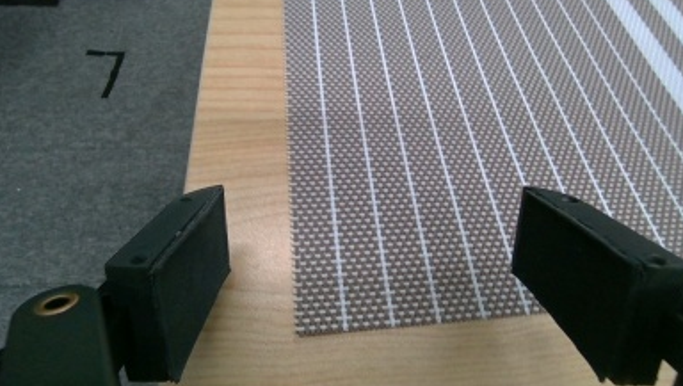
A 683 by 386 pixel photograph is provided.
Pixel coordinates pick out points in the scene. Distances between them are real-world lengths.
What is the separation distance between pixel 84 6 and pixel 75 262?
2.548ft

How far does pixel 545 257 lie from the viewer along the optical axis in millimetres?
82

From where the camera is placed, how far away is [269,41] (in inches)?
5.88

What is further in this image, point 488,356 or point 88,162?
point 88,162

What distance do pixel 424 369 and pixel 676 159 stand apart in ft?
0.396

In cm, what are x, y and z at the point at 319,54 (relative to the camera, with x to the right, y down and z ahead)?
(-0.9, -5.4, 14.8)

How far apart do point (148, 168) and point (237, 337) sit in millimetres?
844

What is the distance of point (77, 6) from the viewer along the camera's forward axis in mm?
1066

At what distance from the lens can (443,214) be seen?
11.9 centimetres

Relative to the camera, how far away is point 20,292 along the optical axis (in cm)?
69.2

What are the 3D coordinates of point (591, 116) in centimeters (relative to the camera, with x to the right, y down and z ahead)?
(9.4, -2.9, 14.4)

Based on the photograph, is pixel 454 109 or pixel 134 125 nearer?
pixel 454 109

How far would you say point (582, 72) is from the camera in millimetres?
156

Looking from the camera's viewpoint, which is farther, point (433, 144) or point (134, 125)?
point (134, 125)

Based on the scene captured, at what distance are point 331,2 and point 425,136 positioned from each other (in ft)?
0.250

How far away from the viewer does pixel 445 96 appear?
143mm

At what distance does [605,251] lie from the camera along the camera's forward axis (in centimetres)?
6.6

